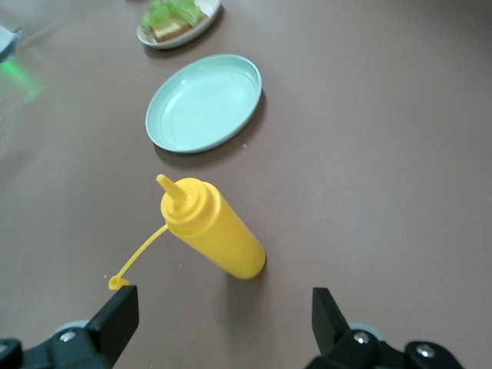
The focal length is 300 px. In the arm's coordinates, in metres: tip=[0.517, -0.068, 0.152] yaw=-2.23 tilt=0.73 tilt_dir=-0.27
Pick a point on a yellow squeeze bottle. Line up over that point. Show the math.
Yellow squeeze bottle: at (198, 215)
Where the gripper would land: (287, 324)
Offset right in the image ≈ -0.027 m
Offset up in the image ≈ 0.056 m
Image right, in the arm's axes = (cos(yaw), sin(yaw)) = (cos(-2.23), sin(-2.23)) = (-0.612, -0.790)
Image up, in the arm's axes = (-sin(yaw), cos(yaw)) = (0.790, -0.612)
Move = offset right × image right + offset up × image up = -0.027 × (-0.612, -0.790) + 0.056 × (0.790, -0.612) = (0.061, -0.013) m
New position = tip + move = (0.517, -0.068) + (0.061, -0.013) = (0.578, -0.081) m
Distance to move = √(0.061² + (-0.013)²) = 0.062 m
Lined up before moving (within 0.02 m)? 0.062 ≥ 0.02, so no
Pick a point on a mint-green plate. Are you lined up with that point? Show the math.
Mint-green plate: at (209, 99)
Where the gripper would land: (287, 324)
Offset right in the image ≈ -0.100 m
Offset up in the image ≈ 0.341 m
Image right, in the arm's axes = (cos(yaw), sin(yaw)) = (cos(-2.23), sin(-2.23)) = (-0.612, -0.790)
Image up, in the arm's axes = (-sin(yaw), cos(yaw)) = (0.790, -0.612)
Move = offset right × image right + offset up × image up = -0.100 × (-0.612, -0.790) + 0.341 × (0.790, -0.612) = (0.331, -0.130) m
New position = tip + move = (0.517, -0.068) + (0.331, -0.130) = (0.848, -0.198) m
Distance to move = √(0.331² + (-0.130)²) = 0.356 m
Lined up (within 0.02 m)? 0.356 ≥ 0.02, so no
